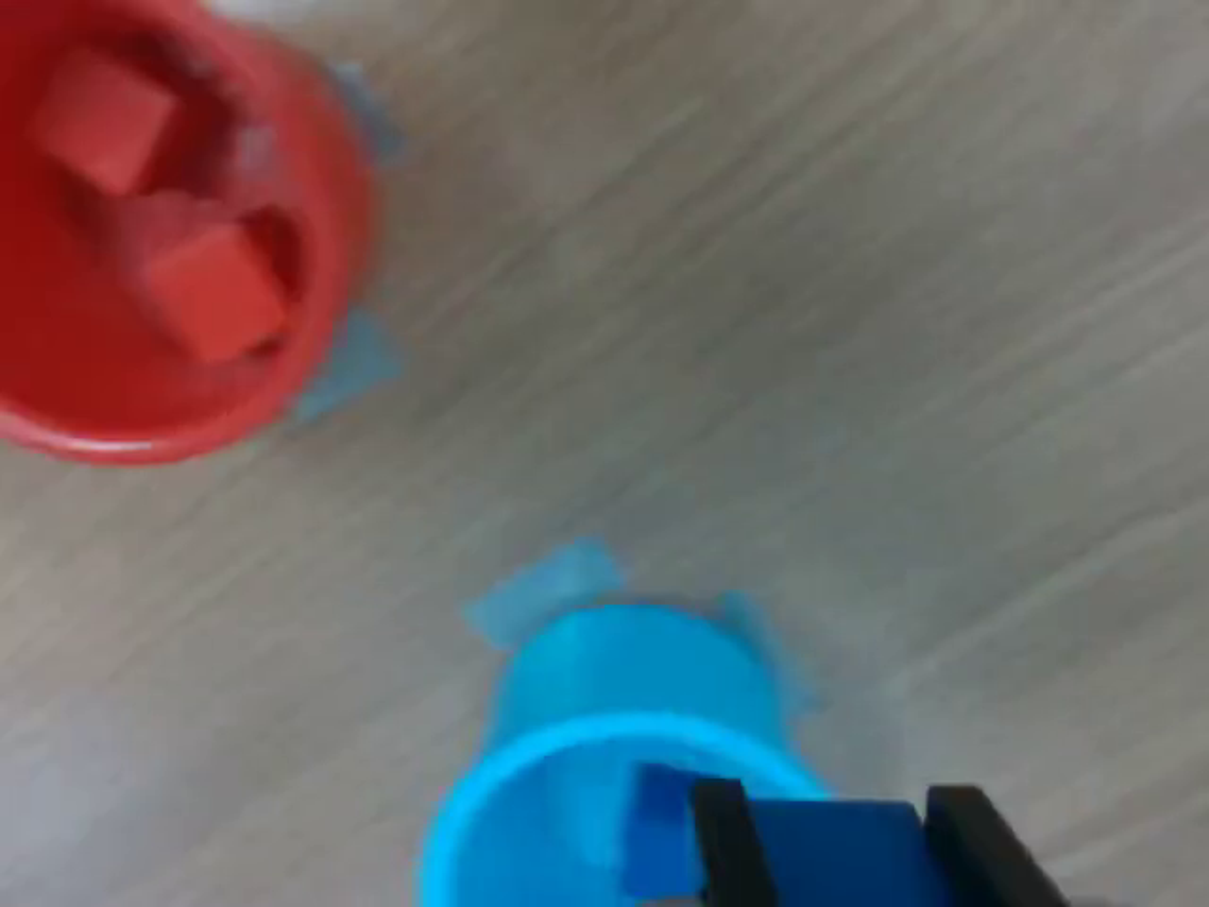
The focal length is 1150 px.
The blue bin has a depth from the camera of 264 mm.
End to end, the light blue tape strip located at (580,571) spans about 44 mm.
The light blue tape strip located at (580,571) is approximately 15 mm in width.
